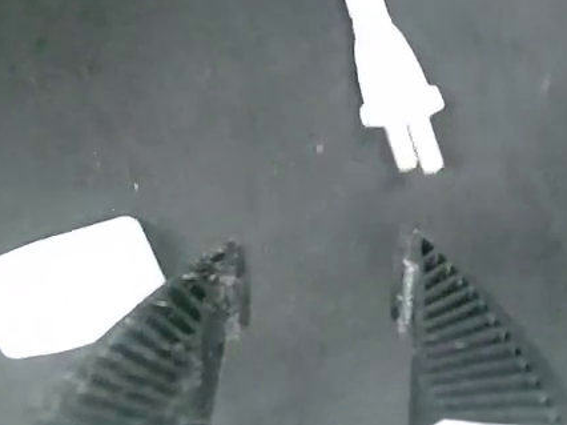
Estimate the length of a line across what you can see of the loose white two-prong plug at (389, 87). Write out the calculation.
True size: about 5.5 cm
Edges: (346, 7), (436, 172)
Apparent size = sqrt((436 - 346)^2 + (172 - 7)^2) = 188 px
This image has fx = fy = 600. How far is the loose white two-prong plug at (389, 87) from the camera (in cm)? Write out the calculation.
Depth = focal length * true size / apparent size = 600 * 5.5 / 188 = 17.6 cm
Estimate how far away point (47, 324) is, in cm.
19.3
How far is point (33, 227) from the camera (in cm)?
18.1
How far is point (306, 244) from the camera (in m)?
0.190
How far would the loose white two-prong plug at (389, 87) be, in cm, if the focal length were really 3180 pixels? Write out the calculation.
Depth = focal length * true size / apparent size = 3180 * 5.5 / 188 = 93.0 cm
